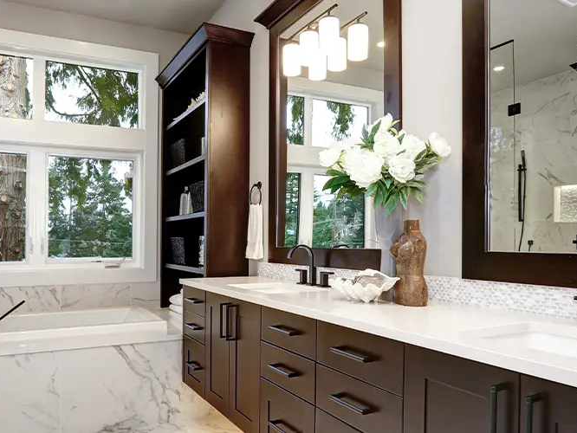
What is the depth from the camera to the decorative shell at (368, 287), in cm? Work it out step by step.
Edges: (339, 293), (398, 277)
Actual size across the view ~ 20.6 cm
Size in the image = sqrt((398 - 339)**2 + (293 - 277)**2) = 61 px
Focal length ~ 520 px
Distance from the camera = focal length * actual size / size in the image = 520 * 20.6 / 61 = 175.6 cm
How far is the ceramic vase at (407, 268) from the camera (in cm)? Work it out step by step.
Edges: (407, 219), (410, 306)
Actual size across the view ~ 28.4 cm
Size in the image = sqrt((410 - 407)**2 + (306 - 219)**2) = 87 px
Distance from the camera = focal length * actual size / size in the image = 520 * 28.4 / 87 = 169.7 cm
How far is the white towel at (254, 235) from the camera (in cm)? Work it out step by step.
Edges: (254, 204), (254, 260)
Actual size across the view ~ 31.9 cm
Size in the image = 260 - 204 = 56 px
Distance from the camera = focal length * actual size / size in the image = 520 * 31.9 / 56 = 296.2 cm
